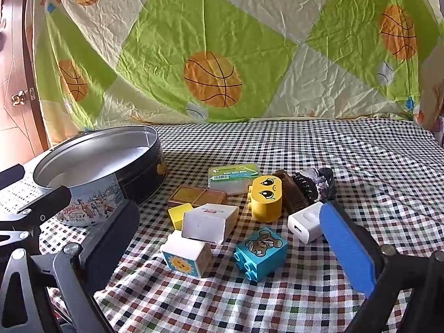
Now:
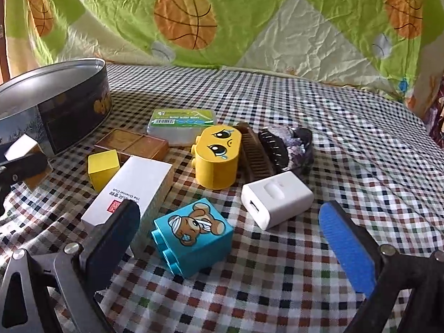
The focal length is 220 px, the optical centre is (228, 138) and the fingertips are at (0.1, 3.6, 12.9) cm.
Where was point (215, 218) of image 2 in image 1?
[275, 238]
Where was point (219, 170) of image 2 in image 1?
[270, 208]
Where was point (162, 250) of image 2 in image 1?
[243, 263]
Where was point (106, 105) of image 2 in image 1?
[164, 167]
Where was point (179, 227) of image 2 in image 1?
[253, 246]
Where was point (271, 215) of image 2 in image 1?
[310, 233]
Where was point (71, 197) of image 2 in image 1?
[157, 241]
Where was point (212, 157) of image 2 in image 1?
[264, 199]
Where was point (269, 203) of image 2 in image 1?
[308, 225]
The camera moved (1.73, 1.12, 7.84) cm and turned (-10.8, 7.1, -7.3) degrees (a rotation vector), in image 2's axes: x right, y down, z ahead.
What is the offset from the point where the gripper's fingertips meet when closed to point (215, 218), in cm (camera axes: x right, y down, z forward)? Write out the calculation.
Match in image 1: (275, 238)
Lens distortion: too large to triangulate
Depth by eye ≈ 12.7 cm
Right of the camera ≈ -0.8 cm
Down from the camera ≈ 4.9 cm
Offset = (right, down, depth) − fingertips = (-0.8, 4.9, 12.7) − (0.1, 3.6, 12.9) = (-0.9, 1.3, -0.2) cm
Between the fingers? maybe
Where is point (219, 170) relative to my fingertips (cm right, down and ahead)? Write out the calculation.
Match in image 1: (270, 208)
Lens distortion: too large to triangulate
Depth by eye ≈ 17.9 cm
Right of the camera = (x − centre x) × depth / focal length = (219 − 228) × 17.9 / 220 = -0.7 cm
Down from the camera = (y − centre y) × depth / focal length = (170 − 138) × 17.9 / 220 = 2.6 cm
Offset = (right, down, depth) − fingertips = (-0.7, 2.6, 17.9) − (0.1, 3.6, 12.9) = (-0.8, -1.0, 5.0) cm
Between the fingers? no
